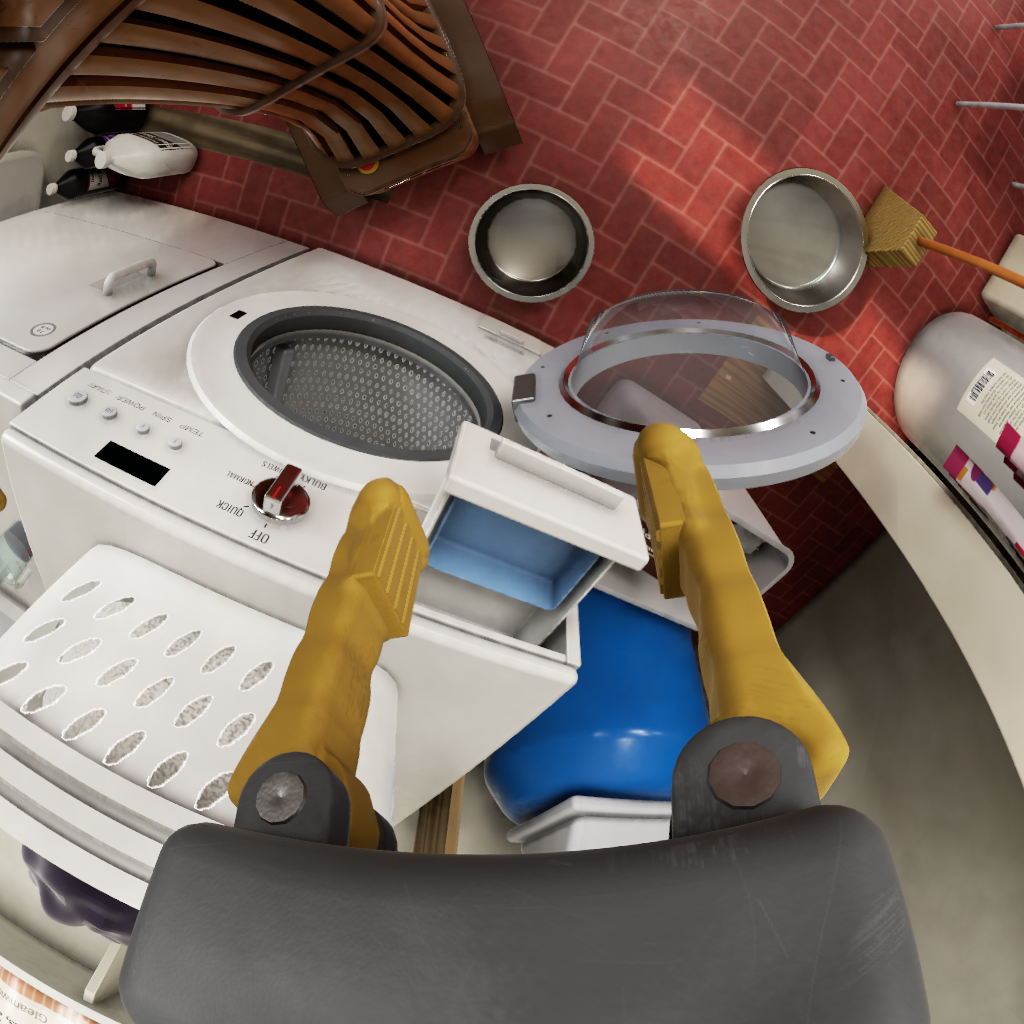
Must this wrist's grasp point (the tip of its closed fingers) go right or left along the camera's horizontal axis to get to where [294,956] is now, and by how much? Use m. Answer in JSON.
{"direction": "left", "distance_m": 0.024}

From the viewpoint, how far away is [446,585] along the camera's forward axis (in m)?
0.56

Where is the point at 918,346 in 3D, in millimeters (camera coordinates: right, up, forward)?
(1231, 501, 1071)

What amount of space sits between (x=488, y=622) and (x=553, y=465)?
0.27 meters

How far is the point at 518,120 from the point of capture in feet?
2.90

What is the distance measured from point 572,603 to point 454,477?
0.668ft

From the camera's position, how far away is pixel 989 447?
0.81 meters

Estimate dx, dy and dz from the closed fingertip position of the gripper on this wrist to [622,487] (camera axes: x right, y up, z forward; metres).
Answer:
(0.210, 0.044, 0.799)

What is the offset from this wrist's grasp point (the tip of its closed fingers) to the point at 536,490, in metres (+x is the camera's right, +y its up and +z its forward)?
(0.017, 0.014, 0.267)

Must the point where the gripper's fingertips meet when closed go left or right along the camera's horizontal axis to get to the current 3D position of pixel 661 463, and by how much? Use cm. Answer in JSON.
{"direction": "right", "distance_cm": 3.2}

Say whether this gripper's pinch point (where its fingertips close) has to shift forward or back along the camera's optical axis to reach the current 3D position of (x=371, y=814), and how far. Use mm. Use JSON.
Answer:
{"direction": "back", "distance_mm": 66}

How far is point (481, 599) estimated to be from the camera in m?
0.57

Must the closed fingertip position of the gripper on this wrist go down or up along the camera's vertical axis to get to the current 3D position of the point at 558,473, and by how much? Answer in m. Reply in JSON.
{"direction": "up", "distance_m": 0.029}

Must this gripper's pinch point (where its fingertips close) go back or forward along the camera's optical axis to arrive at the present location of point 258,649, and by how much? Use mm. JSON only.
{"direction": "forward", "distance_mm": 262}

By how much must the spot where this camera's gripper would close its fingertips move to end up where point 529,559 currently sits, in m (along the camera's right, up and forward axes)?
(0.015, -0.055, 0.391)

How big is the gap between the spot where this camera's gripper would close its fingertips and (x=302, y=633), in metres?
0.39

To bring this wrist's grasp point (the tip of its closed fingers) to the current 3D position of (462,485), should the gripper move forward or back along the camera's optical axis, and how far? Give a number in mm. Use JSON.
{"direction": "forward", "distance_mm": 233}

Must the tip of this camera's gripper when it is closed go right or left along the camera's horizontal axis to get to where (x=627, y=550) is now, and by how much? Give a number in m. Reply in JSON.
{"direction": "right", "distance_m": 0.093}

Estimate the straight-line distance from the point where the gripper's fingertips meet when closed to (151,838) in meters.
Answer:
0.36

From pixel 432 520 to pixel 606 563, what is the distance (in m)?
0.17
